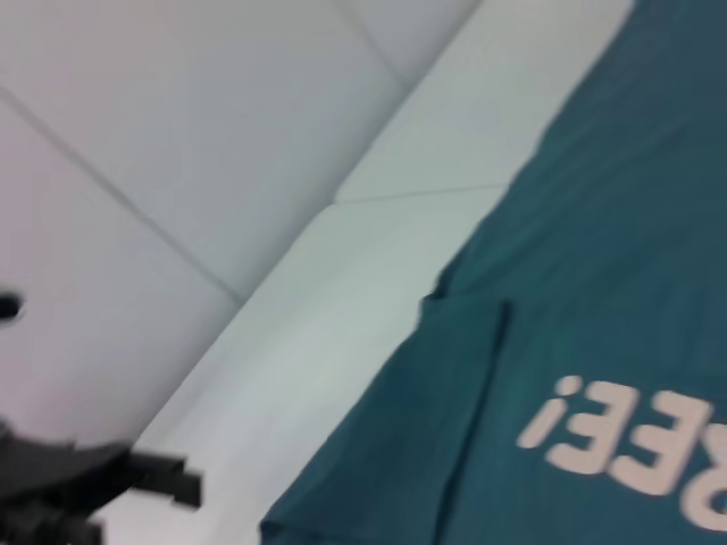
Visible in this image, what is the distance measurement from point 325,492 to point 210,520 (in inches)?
6.19

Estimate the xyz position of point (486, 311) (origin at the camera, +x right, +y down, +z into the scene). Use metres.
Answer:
(0.085, 0.026, 0.501)

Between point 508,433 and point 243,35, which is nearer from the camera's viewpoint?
point 508,433

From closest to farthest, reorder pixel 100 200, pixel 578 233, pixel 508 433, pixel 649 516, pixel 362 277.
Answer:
pixel 649 516, pixel 508 433, pixel 578 233, pixel 362 277, pixel 100 200

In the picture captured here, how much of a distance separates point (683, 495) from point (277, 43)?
75.7 cm

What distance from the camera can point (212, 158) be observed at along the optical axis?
87.0 centimetres

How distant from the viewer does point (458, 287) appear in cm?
55.1

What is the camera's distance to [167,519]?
650 mm

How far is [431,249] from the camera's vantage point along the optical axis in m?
0.635

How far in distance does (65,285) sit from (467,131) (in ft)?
1.607

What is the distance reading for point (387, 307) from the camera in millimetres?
617

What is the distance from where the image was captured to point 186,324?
34.50 inches

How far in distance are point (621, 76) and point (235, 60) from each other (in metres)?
0.485

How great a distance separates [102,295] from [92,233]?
75 millimetres

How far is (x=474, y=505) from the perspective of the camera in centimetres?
39.5

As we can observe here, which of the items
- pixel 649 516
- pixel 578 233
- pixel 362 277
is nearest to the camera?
pixel 649 516

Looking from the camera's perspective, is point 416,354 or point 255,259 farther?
point 255,259

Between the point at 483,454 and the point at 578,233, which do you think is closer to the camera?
the point at 483,454

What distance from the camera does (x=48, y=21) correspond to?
2.492 feet

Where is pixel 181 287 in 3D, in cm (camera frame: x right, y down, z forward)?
(-23.8, 1.5, 86.7)

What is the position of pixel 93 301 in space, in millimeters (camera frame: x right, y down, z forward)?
(-325, 30, 816)

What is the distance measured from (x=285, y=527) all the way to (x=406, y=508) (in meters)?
0.109

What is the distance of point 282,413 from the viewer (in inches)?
24.48
